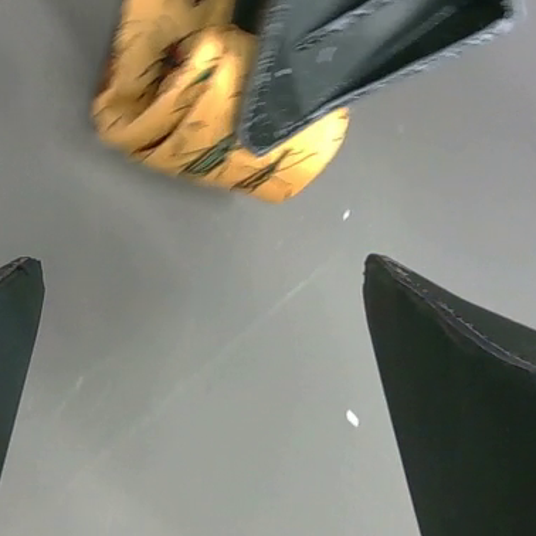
Along the approach vector, what's the offset from the TCP to the coil at (176, 99) in metres? Round it. -> 0.05m.
